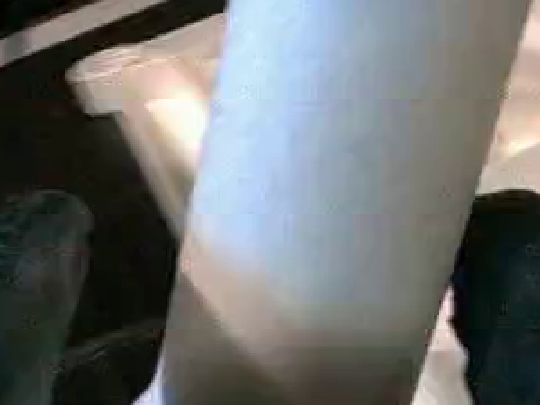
**Question:** Please tell me the depth of point column 222, row 139 as seen from the camera. In cm, please. Roughly is fine. Say it as you would aloud.
**Answer:** Nine centimetres

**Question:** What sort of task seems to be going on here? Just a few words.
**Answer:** Handling a large white part

**Question:** how far away is the spot located at column 371, row 139 from the camera in this shot
In cm, please. Roughly is fine. Say it as you would aloud.
**Answer:** Eight centimetres

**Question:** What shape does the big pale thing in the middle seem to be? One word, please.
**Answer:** Cylindrical

**Question:** From this vantage point, how far off is point column 245, row 224? In cm, please. Roughly is fine. Say it as you would aloud.
**Answer:** Nine centimetres

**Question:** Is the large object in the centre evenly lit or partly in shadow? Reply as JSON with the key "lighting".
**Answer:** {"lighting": "partly in shadow"}

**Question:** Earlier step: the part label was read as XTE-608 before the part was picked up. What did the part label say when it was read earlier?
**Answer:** It said XTE-608

**Question:** Is it point column 447, row 143 or point column 105, row 269 that's closer to the camera?
**Answer:** Point column 447, row 143

